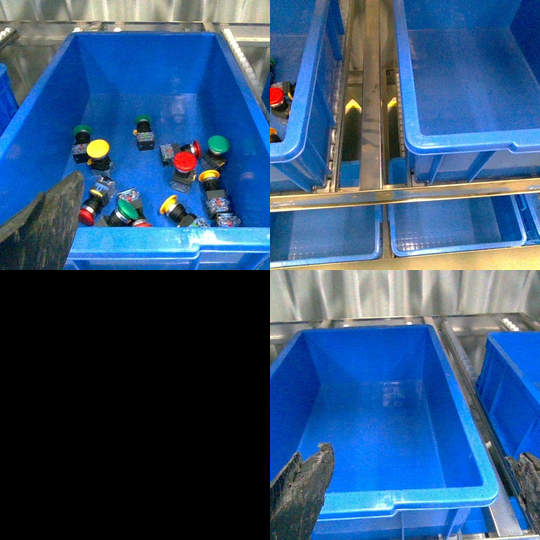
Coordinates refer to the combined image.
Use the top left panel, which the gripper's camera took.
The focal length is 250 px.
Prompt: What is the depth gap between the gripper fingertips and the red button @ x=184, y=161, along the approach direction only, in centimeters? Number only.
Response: 25.3

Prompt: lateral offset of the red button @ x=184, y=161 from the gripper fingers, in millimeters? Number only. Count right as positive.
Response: 36

